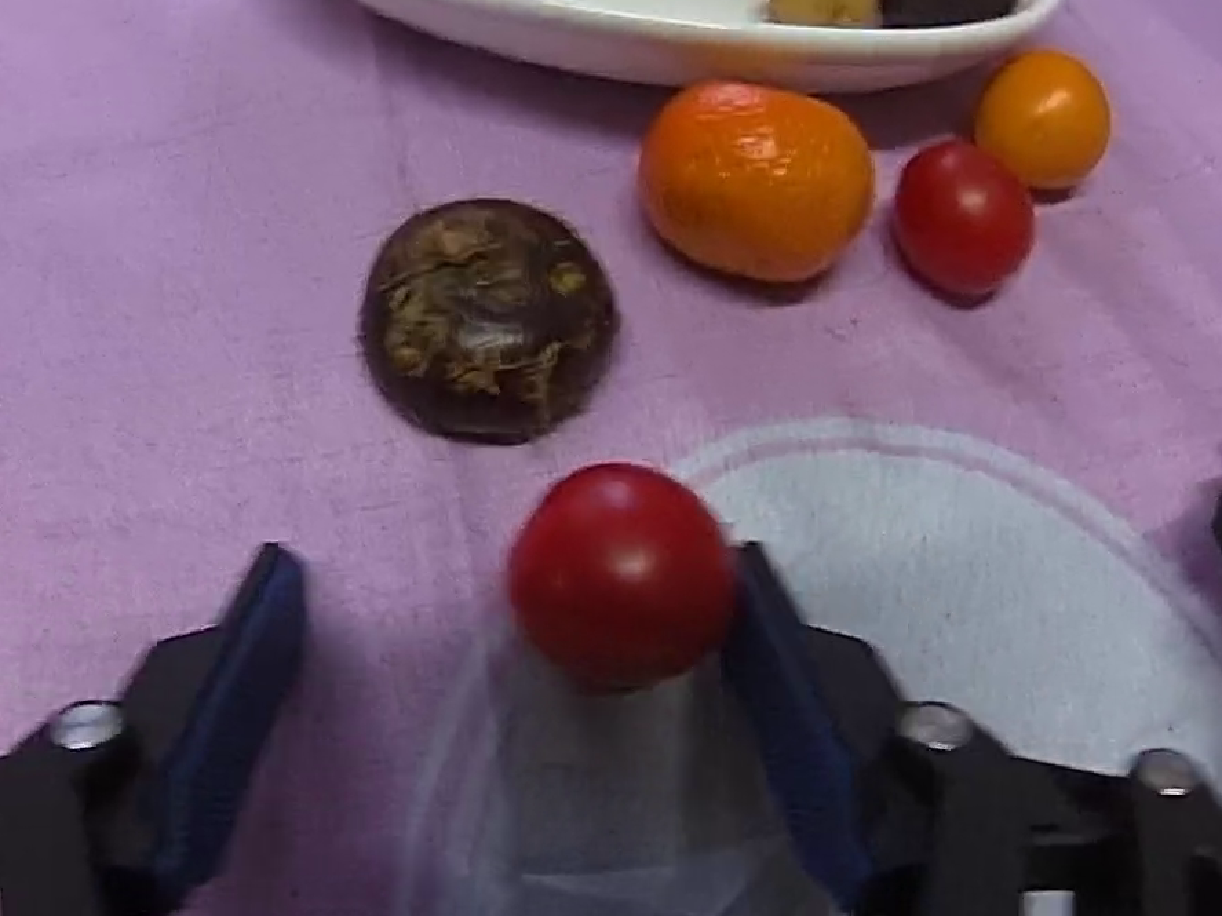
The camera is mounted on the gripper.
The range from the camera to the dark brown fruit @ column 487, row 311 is 13.0 centimeters.
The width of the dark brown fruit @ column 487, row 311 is 4.1 centimeters.
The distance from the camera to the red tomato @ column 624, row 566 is 9.9 centimeters.
